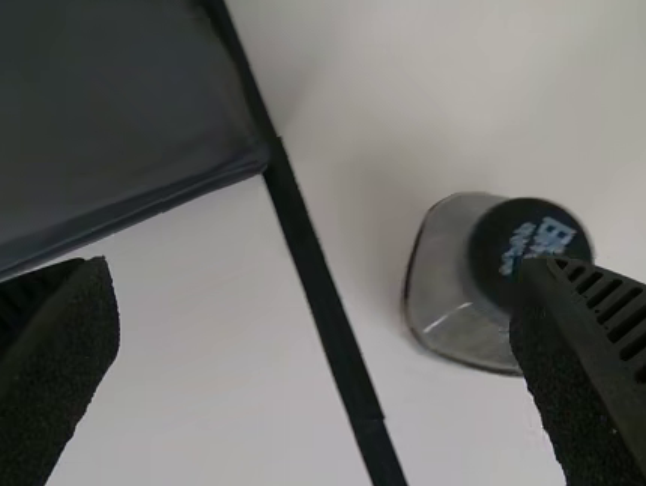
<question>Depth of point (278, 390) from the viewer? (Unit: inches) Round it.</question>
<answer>About 13in.</answer>
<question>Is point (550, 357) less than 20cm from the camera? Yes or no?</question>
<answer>yes</answer>
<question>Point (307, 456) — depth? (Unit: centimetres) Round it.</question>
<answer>Close to 32cm.</answer>
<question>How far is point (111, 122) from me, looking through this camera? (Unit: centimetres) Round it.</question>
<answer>Roughly 25cm from the viewpoint.</answer>
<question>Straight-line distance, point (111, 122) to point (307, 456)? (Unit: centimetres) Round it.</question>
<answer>The distance is about 20cm.</answer>
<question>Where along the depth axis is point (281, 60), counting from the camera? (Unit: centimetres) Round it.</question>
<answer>Maybe 37cm.</answer>
